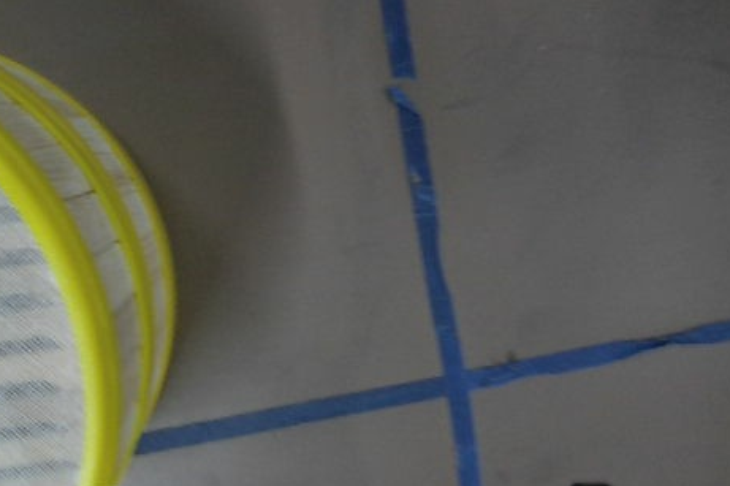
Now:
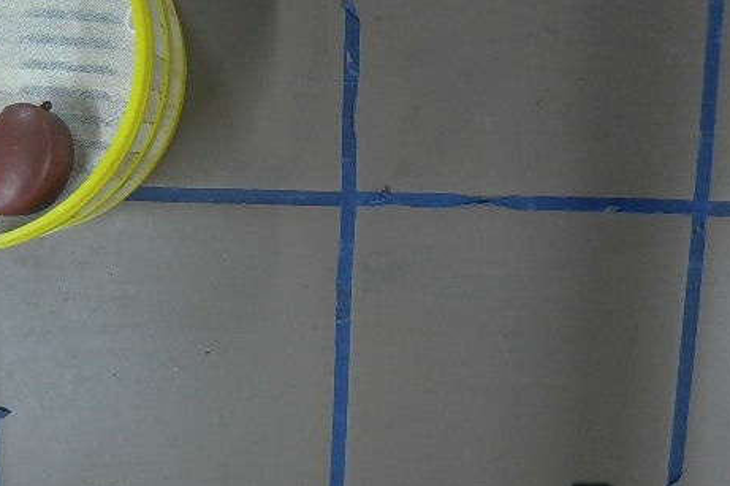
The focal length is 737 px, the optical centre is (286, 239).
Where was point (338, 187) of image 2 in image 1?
[436, 371]
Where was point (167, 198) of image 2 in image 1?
[183, 441]
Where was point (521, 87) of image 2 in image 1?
[689, 164]
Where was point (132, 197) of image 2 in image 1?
[131, 453]
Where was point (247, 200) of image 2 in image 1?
[305, 418]
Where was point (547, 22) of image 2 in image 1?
[711, 57]
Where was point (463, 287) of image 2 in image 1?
[652, 472]
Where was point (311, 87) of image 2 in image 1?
[366, 234]
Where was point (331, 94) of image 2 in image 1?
[399, 236]
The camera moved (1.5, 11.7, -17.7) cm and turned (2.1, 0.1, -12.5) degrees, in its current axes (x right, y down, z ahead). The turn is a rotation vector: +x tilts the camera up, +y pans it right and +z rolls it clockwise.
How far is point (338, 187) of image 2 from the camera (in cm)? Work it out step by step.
Same point in image 1: (436, 371)
Lens distortion: small
Corrected for the turn = (436, 371) rotated by (-2.1, -0.1, 12.5) degrees = (401, 428)
Parallax in y = 428 − 187 = 241 px
Pixels from centre = 428 − 239 = 189 px
Depth = (focal length × move down − pixels from centre × move ahead) / parallax = (737 × 11.7 − 189 × (-17.7)) / 241 = (8622.9 − (-3345.3)) / 241 = 11968.2 / 241 = 49.7 cm
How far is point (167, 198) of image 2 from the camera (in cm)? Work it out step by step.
Same point in image 1: (183, 441)
Lens distortion: small
Corrected for the turn = (183, 441) rotated by (-2.1, -0.1, 12.5) degrees = (136, 443)
Parallax in y = 443 − 198 = 245 px
Pixels from centre = 443 − 239 = 204 px
Depth = (focal length × move down − pixels from centre × move ahead) / parallax = (737 × 11.7 − 204 × (-17.7)) / 245 = (8622.9 − (-3610.8)) / 245 = 12233.7 / 245 = 49.9 cm
